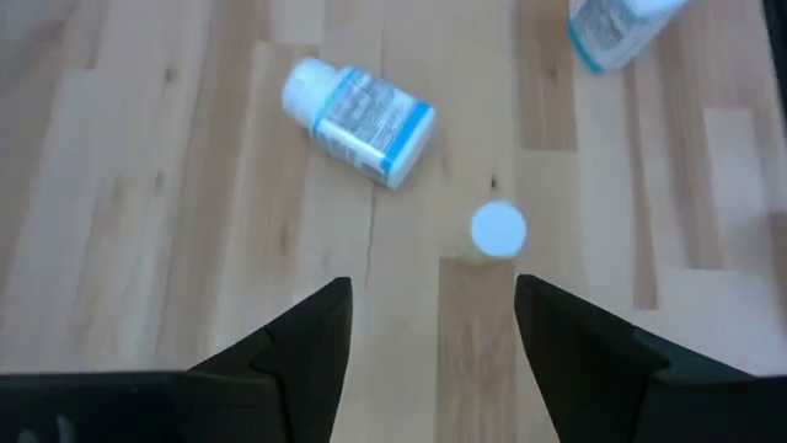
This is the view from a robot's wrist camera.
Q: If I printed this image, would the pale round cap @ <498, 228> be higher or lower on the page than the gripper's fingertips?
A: higher
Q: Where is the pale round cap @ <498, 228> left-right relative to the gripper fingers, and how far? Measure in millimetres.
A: right: 37 millimetres
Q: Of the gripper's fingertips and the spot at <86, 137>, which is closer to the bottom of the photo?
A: the gripper's fingertips
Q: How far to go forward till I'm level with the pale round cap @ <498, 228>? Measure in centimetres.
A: around 8.0 centimetres
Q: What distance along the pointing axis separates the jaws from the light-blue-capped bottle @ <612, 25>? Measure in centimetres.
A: around 17.1 centimetres
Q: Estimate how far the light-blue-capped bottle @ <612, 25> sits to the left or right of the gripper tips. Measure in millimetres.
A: right: 120 millimetres
